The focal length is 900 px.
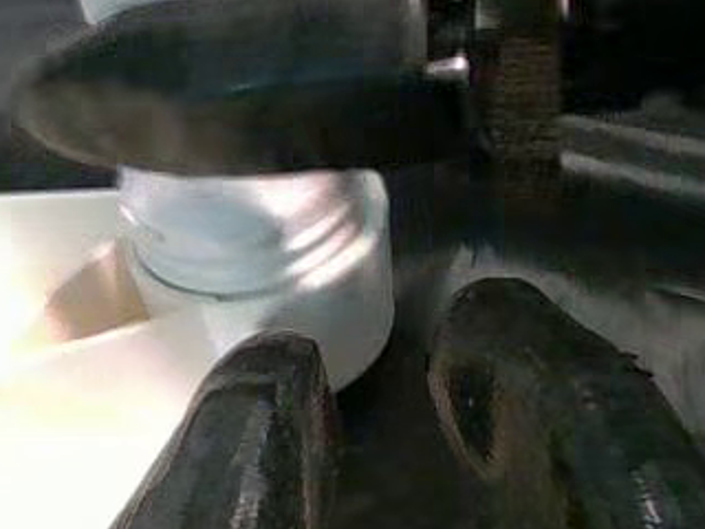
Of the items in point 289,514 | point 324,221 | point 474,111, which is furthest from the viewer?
point 324,221

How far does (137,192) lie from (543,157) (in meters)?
0.080

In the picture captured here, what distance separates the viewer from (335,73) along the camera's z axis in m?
0.105

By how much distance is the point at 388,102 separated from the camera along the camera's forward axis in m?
0.104

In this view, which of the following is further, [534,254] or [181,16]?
[534,254]

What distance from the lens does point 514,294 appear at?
3.75 inches

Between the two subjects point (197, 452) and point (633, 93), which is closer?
point (197, 452)

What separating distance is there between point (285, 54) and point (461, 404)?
46 millimetres

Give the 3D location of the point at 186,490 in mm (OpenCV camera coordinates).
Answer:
(-13, 17, 68)

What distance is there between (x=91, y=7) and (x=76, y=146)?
20 millimetres

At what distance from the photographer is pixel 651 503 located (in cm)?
6.4

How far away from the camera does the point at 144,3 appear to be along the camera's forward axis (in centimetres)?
12.0

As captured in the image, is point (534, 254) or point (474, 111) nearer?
point (474, 111)

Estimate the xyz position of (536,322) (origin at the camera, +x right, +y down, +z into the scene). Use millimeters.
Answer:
(18, 6, 88)

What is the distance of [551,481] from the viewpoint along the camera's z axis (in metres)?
0.071

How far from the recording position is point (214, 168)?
0.387ft

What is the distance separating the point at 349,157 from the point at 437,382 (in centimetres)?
3.0

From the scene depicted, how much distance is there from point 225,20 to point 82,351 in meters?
0.075

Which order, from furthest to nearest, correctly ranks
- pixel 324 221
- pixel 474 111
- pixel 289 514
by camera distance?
pixel 324 221 > pixel 474 111 > pixel 289 514

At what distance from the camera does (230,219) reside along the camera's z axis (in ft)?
0.500

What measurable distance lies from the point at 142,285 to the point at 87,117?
0.058 meters

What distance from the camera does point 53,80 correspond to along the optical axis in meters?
0.124

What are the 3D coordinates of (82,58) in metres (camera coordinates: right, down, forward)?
(-0.037, -0.028, 0.121)
